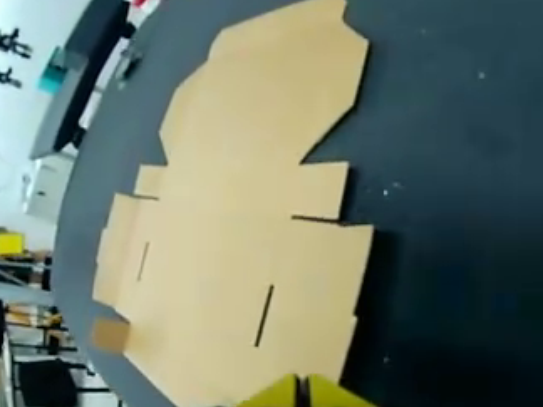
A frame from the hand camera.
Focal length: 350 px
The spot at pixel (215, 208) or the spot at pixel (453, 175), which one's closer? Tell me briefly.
That's the spot at pixel (453, 175).
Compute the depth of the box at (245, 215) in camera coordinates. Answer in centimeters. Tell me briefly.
Roughly 27.4 centimeters.
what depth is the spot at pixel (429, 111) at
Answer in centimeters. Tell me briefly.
That's 19.4 centimeters.
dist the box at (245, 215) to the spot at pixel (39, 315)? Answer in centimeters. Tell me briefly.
Around 254.5 centimeters, point to point.
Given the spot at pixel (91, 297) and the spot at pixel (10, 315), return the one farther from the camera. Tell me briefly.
The spot at pixel (10, 315) is deeper.
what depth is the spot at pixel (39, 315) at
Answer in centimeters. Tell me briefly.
Estimated at 203.7 centimeters.
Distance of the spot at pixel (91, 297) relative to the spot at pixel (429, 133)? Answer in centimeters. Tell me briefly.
approx 48.5 centimeters
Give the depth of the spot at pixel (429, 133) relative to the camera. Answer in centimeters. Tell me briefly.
It's 19.0 centimeters away.
